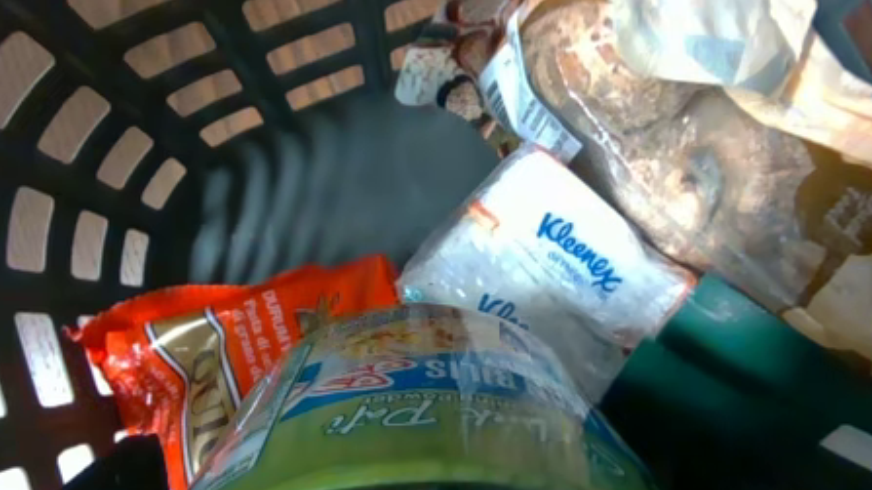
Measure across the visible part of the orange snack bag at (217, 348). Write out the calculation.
Real size ≈ 6.3 cm
Edges: (121, 418), (326, 270)
Size in the image = √((326 − 121)² + (418 − 270)²) = 253 px
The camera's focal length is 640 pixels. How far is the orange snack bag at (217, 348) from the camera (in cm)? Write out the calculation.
Distance from the camera = focal length × real size ÷ size in the image = 640 × 6.3 ÷ 253 = 15.9 cm
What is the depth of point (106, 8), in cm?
13.1
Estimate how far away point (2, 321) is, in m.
0.131
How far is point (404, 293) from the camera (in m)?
0.149
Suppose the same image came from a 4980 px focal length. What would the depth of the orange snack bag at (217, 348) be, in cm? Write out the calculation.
Distance from the camera = focal length × real size ÷ size in the image = 4980 × 6.3 ÷ 253 = 124.0 cm
